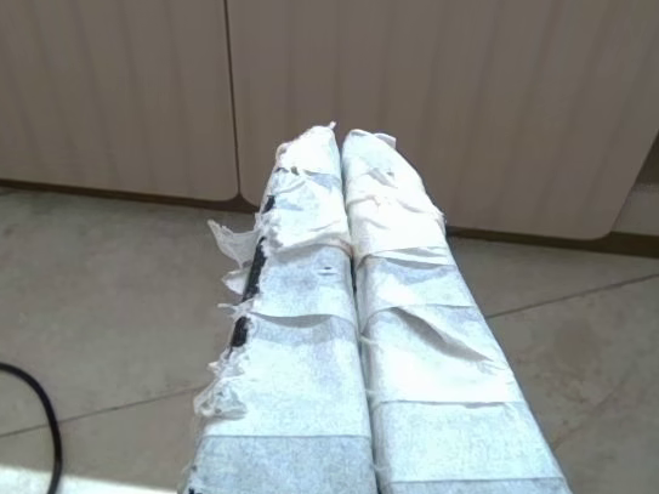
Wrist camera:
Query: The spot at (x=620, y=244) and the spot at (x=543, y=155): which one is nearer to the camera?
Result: The spot at (x=543, y=155).
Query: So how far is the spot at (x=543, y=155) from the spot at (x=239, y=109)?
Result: 32.0 centimetres.
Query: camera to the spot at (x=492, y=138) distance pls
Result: 83.1 centimetres.
